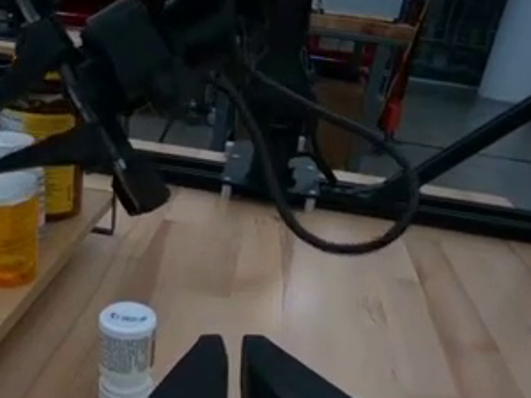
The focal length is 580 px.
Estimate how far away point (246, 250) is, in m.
0.607
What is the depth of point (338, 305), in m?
0.522
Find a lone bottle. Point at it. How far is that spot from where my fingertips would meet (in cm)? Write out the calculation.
Where the fingertips would meet: pixel (241, 367), depth ≈ 11.0 cm
Lone bottle: pixel (128, 345), depth ≈ 33.7 cm
Forward = object depth − fingertip depth = 33.7 − 11.0 = 22.7 cm
Right of the fingertips ≈ -4.5 cm
Down from the fingertips ≈ 2.7 cm
Straight-line distance = √(forward² + right² + down²) = √(22.7² + (-4.5)² + 2.7²) = 23.3 cm
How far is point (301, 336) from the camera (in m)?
0.470
